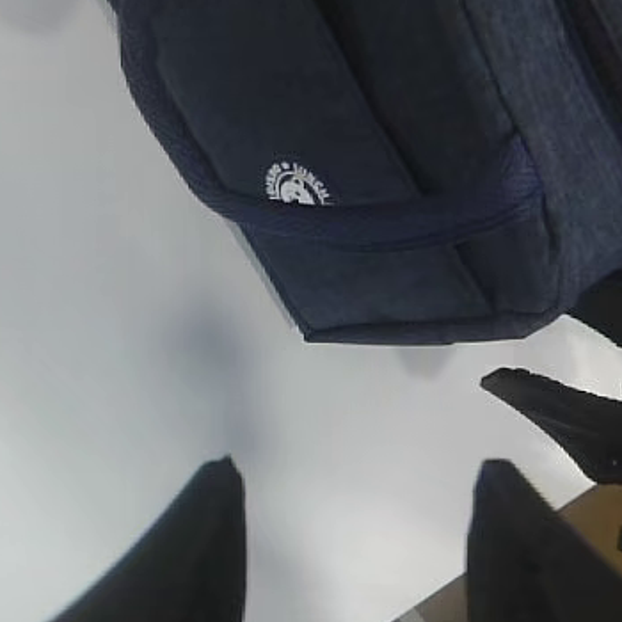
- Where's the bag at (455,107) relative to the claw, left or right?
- Right
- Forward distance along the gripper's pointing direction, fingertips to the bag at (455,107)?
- 153 millimeters
